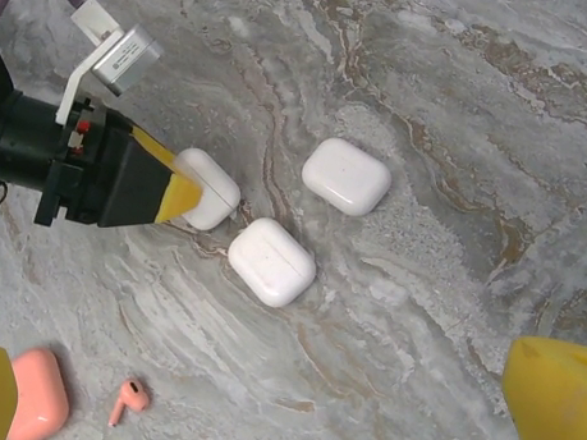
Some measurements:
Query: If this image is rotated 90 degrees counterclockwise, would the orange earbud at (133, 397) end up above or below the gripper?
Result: Below
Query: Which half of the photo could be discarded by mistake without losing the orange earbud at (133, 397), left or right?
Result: Right
